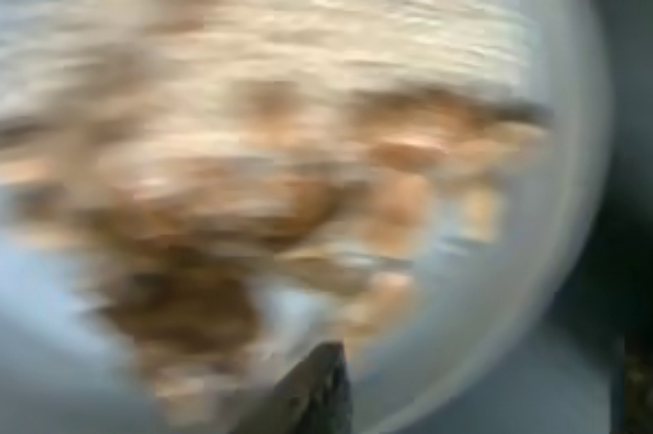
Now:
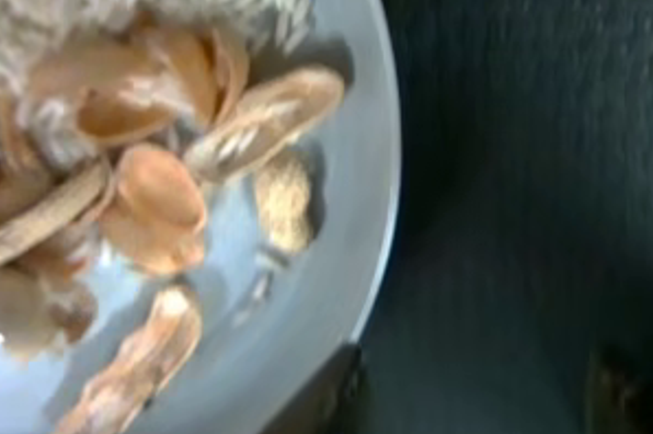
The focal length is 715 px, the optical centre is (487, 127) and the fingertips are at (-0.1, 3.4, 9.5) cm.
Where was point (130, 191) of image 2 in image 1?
[388, 204]
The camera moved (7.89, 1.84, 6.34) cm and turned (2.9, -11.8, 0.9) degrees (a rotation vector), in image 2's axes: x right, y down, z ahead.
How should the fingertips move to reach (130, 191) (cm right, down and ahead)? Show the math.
In image 1: (388, 204)
Lens distortion: small
Corrected for the turn = (388, 204) rotated by (-2.9, 11.8, -0.9) degrees = (537, 241)
Disparity in x = 537 - 130 = 407 px
Pixels from centre = 537 - 487 = 50 px
Depth = (focal length · move right - pixels from centre · move ahead) / disparity = (715 · 7.89 - 50 · 6.34) / 407 = (5641.35 - 317) / 407 = 5324.35 / 407 = 13.1 cm
Right of the camera = (x - centre x) · depth / focal length = (130 - 487) · 13.1 / 715 = -6.5 cm
Down from the camera = (y - centre y) · depth / focal length = (191 - 127) · 13.1 / 715 = 1.2 cm
From the fingertips = (right, down, depth) - fingertips = (-6.5, 1.2, 13.1) - (-0.1, 3.4, 9.5) = (-6.4, -2.2, 3.6) cm
Would the fingertips close on that exact spot? no
